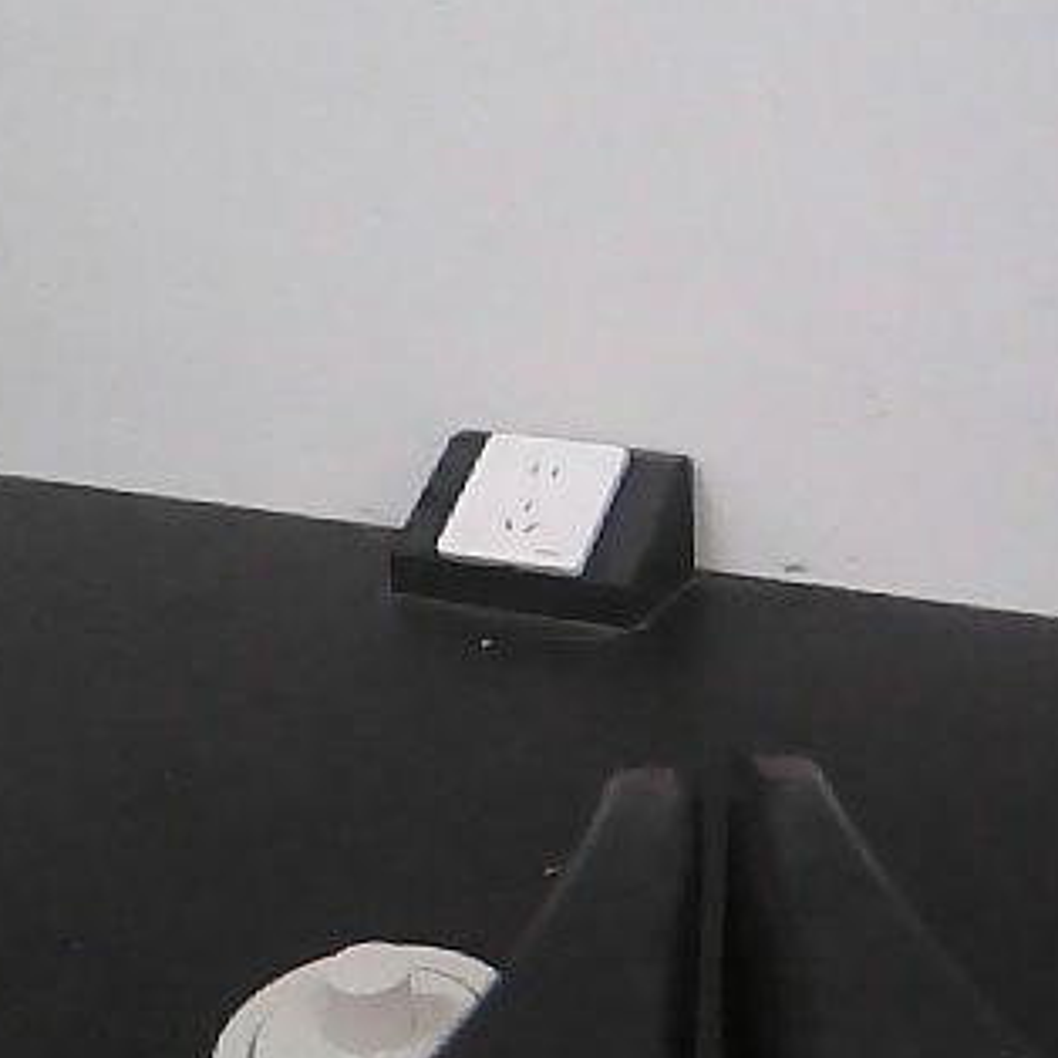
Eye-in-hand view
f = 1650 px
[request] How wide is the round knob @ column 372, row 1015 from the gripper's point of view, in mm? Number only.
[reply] 22
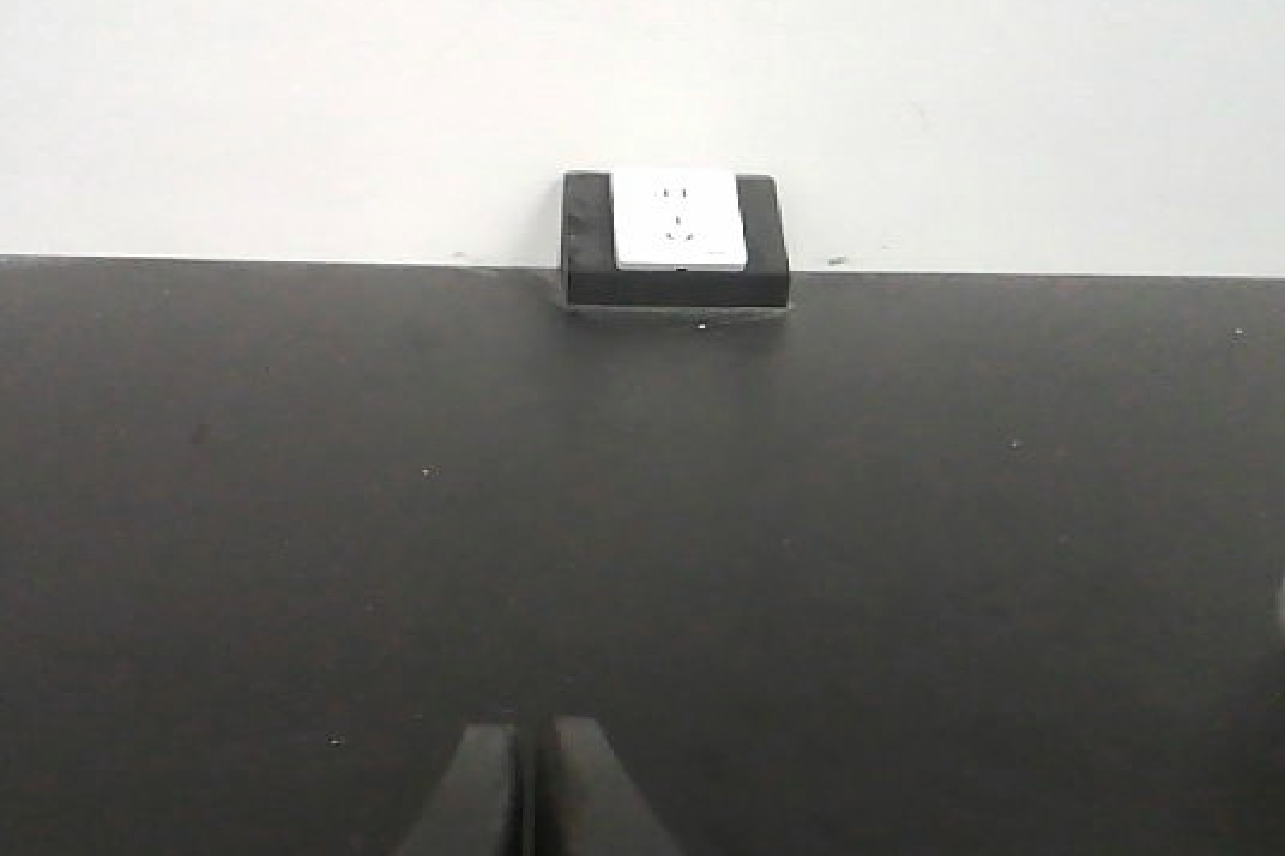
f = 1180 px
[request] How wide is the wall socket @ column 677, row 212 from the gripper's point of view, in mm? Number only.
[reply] 85
